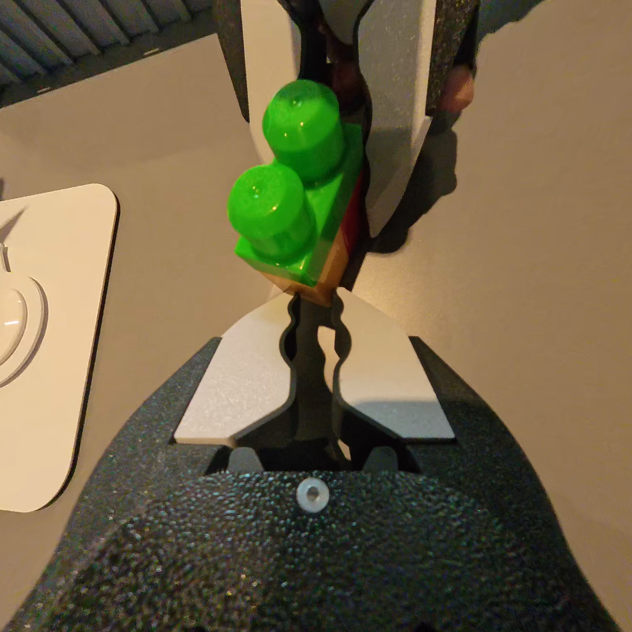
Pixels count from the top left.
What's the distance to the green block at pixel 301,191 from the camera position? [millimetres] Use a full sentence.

The green block at pixel 301,191 lies at roughly 84 mm from the camera.

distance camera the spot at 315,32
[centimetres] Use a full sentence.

From the lens, the spot at 315,32 is about 11.0 cm away.

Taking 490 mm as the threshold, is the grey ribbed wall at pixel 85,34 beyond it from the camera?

No.

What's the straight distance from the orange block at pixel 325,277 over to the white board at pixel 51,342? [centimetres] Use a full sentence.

From the orange block at pixel 325,277 to the white board at pixel 51,342 it is 20.0 cm.

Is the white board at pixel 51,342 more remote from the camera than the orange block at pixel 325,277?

Yes.

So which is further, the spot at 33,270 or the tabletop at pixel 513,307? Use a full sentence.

Depth comparison of the spot at 33,270 and the tabletop at pixel 513,307: the farther is the spot at 33,270.

